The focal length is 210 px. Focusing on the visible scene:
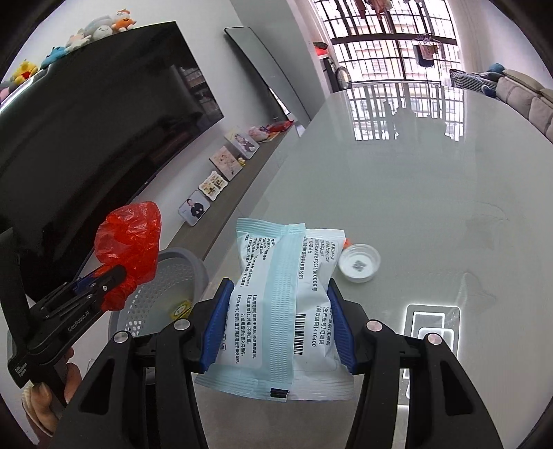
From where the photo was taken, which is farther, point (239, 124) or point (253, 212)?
point (239, 124)

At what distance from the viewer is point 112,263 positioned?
17.4cm

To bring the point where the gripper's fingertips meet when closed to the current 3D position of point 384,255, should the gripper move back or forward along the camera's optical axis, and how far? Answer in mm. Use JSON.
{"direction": "forward", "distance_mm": 72}

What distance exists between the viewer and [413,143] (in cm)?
31.6

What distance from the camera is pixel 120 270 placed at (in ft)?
0.58

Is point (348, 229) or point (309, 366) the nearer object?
point (309, 366)

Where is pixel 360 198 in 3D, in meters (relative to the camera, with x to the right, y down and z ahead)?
(0.114, -0.049, 0.269)

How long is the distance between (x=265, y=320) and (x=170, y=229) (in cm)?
110.8

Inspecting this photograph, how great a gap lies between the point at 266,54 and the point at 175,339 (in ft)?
7.42

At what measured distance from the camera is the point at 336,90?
244.2 centimetres

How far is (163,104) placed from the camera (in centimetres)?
82.5

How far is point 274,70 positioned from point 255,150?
0.98 metres

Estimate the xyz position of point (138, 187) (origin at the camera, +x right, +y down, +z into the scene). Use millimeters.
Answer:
(-616, -214, 786)

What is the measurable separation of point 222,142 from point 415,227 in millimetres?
1411

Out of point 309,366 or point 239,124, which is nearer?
point 309,366

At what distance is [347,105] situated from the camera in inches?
22.32

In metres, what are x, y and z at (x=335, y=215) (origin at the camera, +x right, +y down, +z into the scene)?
(0.076, -0.026, 0.266)

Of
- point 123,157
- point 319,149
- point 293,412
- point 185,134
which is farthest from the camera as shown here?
point 185,134

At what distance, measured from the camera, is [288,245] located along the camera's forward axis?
12.3 centimetres

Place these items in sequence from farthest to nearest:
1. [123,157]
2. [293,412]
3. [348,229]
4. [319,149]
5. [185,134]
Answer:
1. [185,134]
2. [123,157]
3. [319,149]
4. [348,229]
5. [293,412]

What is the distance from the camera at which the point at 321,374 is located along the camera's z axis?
7.9cm

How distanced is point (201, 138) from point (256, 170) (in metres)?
0.42

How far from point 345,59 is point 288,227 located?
399.9cm

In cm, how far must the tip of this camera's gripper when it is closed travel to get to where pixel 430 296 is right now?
14.5

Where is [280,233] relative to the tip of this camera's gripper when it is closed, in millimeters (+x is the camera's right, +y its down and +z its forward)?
(1, -37, 3)

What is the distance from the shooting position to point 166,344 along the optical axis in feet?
0.20

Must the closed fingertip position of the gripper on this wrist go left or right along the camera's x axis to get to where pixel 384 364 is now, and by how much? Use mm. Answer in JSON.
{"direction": "right", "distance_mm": 34}
